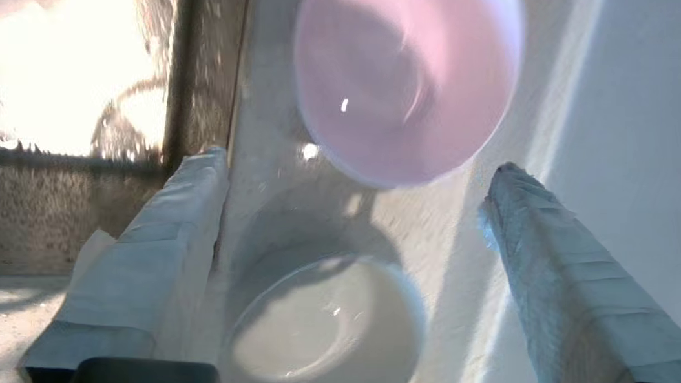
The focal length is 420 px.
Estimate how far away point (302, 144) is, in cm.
24.5
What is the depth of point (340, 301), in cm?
27.0
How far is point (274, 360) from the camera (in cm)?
25.6
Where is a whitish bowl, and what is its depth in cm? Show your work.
Position in the image: (324, 323)
Edge pixels: (235, 324), (424, 333)
Size in pixels = sqrt((424 - 235)**2 + (333 - 324)**2) = 189 px
Physical size ~ 11.9 cm
Distance = focal length * physical size / size in pixels = 420 * 11.9 / 189 = 26.4 cm
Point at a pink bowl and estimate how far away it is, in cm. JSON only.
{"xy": [405, 71], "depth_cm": 25.2}
